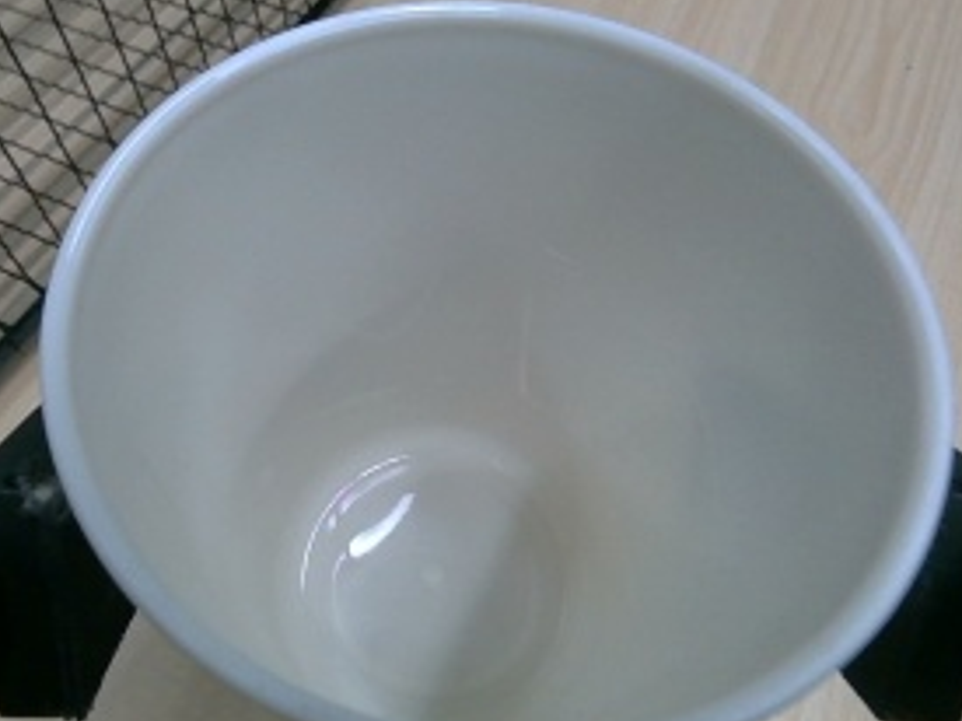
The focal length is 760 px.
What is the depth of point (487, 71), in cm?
7.0
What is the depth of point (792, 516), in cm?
6.5
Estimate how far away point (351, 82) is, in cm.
7.0
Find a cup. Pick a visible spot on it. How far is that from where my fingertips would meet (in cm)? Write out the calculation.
Where the fingertips would meet: at (442, 386), depth ≈ 11.4 cm
Cup: at (494, 372), depth ≈ 11.1 cm
Ahead = object depth - fingertip depth = 11.1 - 11.4 = -0.3 cm
Right of the fingertips ≈ 0.7 cm
Down from the fingertips ≈ -0.2 cm
Distance = √(ahead² + right² + down²) = √((-0.3)² + 0.7² + (-0.2)²) = 0.8 cm
